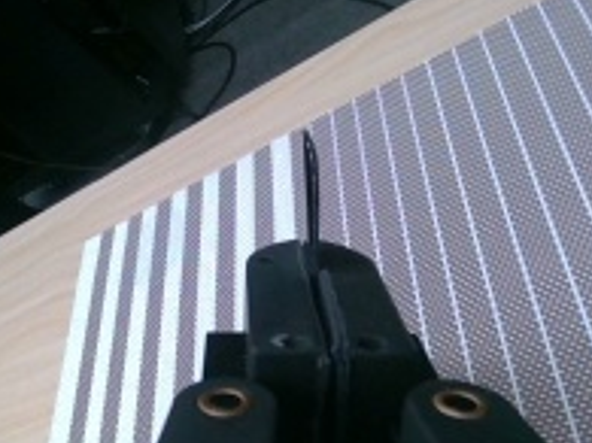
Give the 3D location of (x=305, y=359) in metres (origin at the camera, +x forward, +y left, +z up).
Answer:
(0.080, -0.001, -0.017)

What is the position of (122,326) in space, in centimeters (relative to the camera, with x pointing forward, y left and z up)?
(33.3, 9.0, -5.4)

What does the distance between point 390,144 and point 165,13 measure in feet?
5.646

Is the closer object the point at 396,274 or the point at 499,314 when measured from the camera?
the point at 499,314

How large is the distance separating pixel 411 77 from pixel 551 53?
61mm

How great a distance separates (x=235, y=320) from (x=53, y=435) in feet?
0.387

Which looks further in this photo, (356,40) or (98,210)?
(98,210)

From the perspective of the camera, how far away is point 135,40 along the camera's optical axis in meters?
1.666

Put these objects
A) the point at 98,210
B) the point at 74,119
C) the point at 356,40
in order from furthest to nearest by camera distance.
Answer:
the point at 74,119
the point at 98,210
the point at 356,40

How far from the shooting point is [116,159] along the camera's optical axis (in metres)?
1.676

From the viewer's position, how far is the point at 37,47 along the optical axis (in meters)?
1.450

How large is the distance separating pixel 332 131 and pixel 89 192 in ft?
0.622

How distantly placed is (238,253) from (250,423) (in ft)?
0.812

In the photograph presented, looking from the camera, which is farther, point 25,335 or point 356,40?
point 25,335

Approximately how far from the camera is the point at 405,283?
0.832ft

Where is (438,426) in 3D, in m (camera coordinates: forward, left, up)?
(0.068, -0.014, -0.021)

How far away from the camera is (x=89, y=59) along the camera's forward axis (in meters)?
1.509

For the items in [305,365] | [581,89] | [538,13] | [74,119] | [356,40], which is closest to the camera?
[305,365]

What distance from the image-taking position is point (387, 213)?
27.7cm

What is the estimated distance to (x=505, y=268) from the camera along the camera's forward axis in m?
0.235

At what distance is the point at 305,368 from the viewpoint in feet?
0.263

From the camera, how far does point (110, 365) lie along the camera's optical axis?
12.71 inches

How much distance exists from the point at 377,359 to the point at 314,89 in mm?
285
